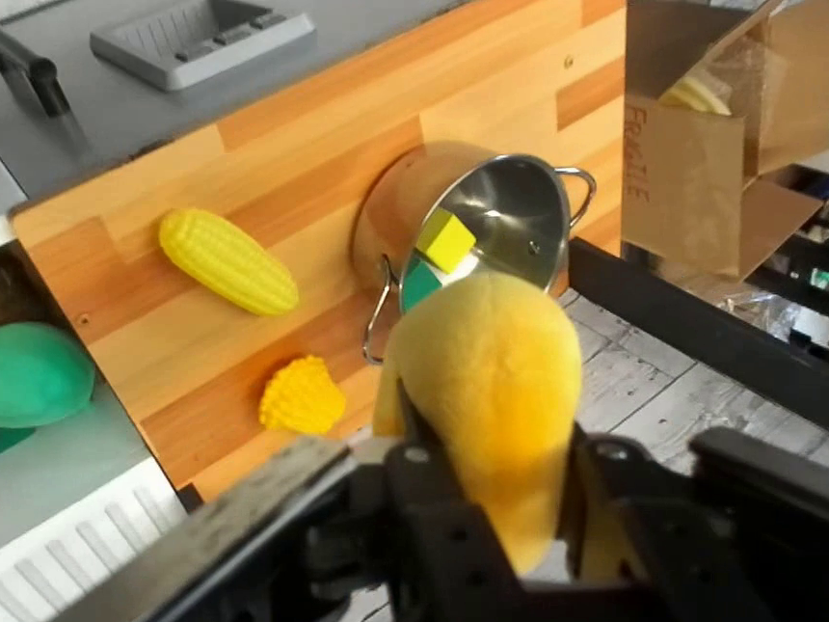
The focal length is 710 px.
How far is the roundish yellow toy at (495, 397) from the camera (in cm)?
15.6
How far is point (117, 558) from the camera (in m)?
0.43
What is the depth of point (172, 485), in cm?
44.1
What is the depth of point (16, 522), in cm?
39.9
